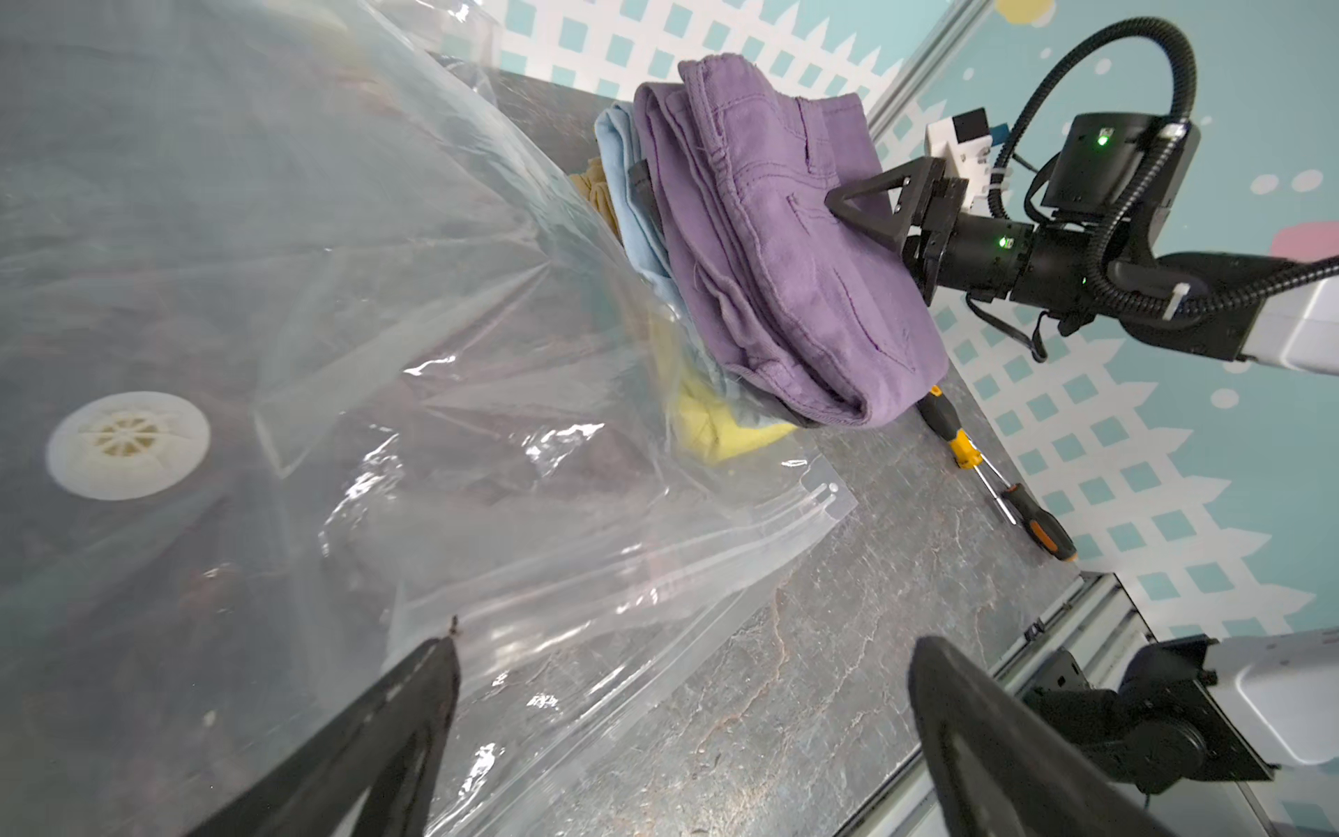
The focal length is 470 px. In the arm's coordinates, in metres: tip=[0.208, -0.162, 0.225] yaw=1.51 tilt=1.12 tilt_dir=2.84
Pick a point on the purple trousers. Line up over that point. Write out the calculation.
Purple trousers: at (806, 309)
Going straight down, the gripper lands at: (504, 719)
Gap right in the image ≈ 0.118 m
Gap up in the image ≈ 0.200 m
Image right, in the arm's axes = (cos(yaw), sin(yaw)) = (cos(1.51), sin(1.51)) = (0.061, 0.998)
Image up, in the arm's axes = (-sin(yaw), cos(yaw)) = (-0.998, 0.061)
Move = gap right × image right + gap up × image up = 0.118 × (0.061, 0.998) + 0.200 × (-0.998, 0.061) = (-0.192, 0.130) m
Target = tip + move = (0.208, -0.162) + (-0.192, 0.130) = (0.016, -0.032) m
Length of the move = √((-0.192)² + 0.130²) = 0.232 m
Lined up before moving (within 0.02 m)? 0.232 ≥ 0.02, so no
